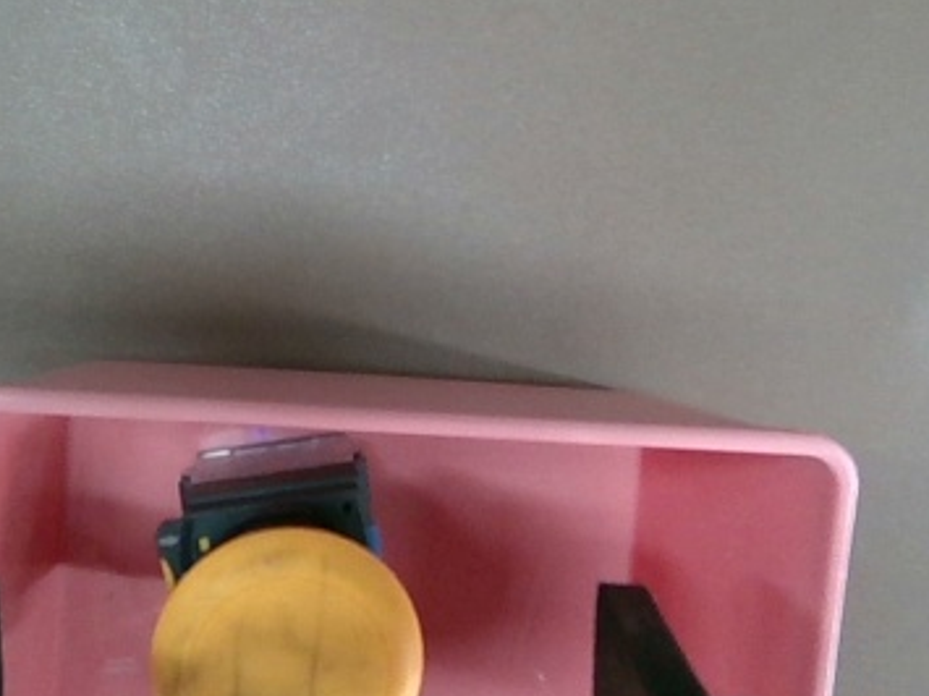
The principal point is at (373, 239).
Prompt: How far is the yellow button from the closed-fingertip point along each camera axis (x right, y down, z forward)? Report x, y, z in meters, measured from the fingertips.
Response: -0.001, -0.003, -0.023

